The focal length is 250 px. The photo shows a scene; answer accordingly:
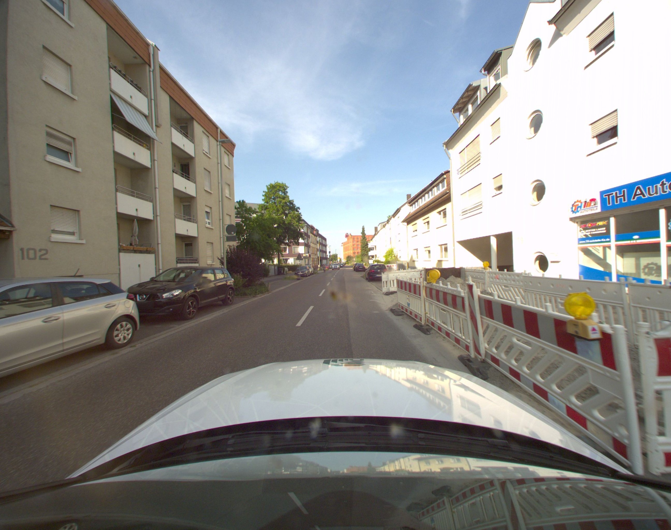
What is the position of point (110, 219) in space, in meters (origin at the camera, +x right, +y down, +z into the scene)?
(-10.10, -1.92, 11.03)

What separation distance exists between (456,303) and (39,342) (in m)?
6.36

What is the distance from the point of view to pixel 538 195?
1112 centimetres

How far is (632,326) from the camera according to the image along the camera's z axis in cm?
175

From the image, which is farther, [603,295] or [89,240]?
[89,240]

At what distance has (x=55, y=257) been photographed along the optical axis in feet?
29.1

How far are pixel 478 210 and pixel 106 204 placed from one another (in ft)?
60.6

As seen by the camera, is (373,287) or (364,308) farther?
(373,287)

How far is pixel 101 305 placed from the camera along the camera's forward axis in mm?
4727

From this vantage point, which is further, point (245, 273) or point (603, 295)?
point (245, 273)

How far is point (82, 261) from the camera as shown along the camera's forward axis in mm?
9782

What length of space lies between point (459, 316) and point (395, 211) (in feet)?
134

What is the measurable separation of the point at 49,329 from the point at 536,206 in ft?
46.3

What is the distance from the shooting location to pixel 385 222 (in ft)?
179

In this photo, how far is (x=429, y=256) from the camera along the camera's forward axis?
24.2 metres

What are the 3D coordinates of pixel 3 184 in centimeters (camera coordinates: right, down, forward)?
(-1044, -242, 779)

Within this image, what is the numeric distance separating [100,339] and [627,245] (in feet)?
49.1

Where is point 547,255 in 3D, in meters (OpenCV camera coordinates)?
(7.93, -0.32, 9.60)

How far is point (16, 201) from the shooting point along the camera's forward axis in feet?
25.8

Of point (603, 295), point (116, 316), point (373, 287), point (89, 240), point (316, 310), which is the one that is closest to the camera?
point (603, 295)

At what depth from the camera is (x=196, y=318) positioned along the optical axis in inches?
309

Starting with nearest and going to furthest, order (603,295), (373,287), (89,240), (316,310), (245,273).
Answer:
(603,295), (316,310), (89,240), (245,273), (373,287)

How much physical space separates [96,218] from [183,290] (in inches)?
269
